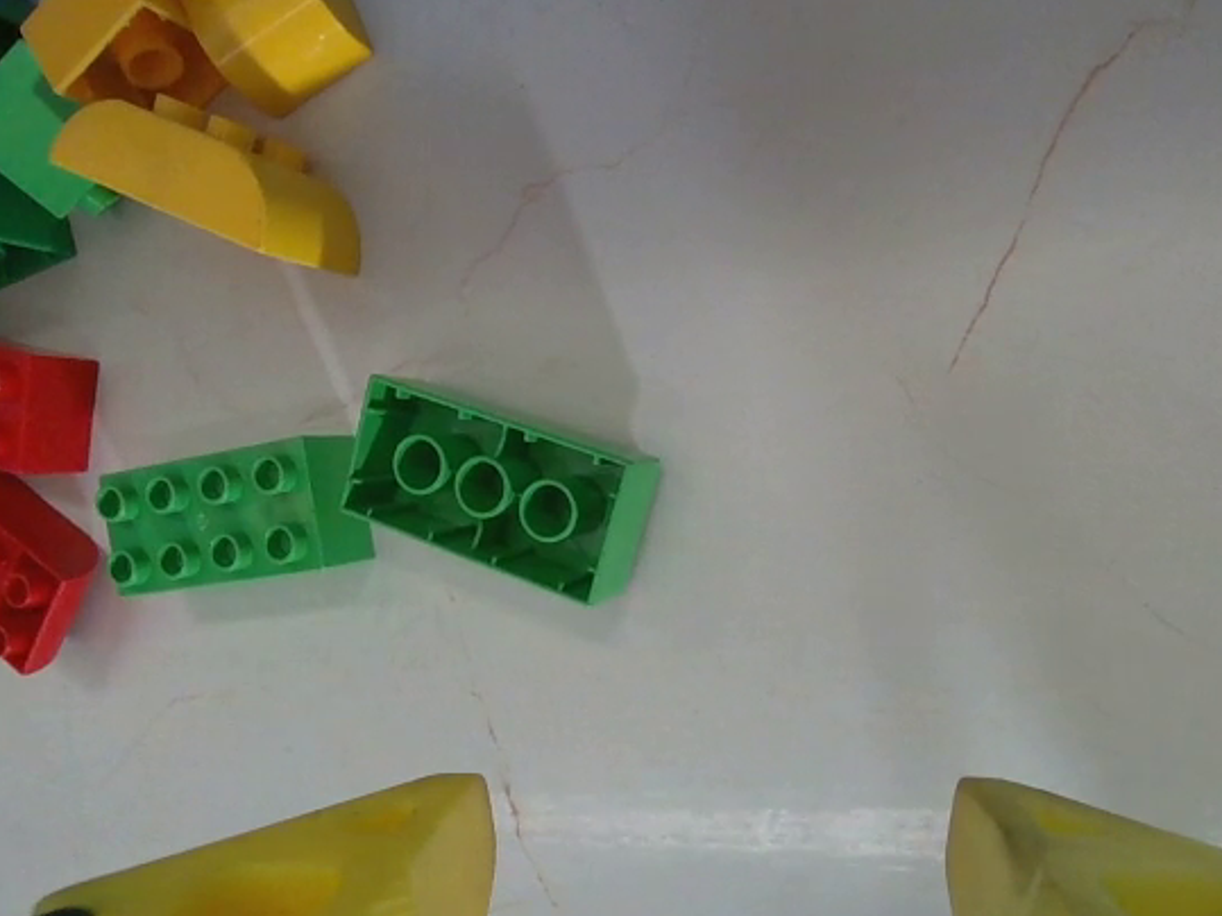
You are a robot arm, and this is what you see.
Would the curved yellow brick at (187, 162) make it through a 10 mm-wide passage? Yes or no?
no
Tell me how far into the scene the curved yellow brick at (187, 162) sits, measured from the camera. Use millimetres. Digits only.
191
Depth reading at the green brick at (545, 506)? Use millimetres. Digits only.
188
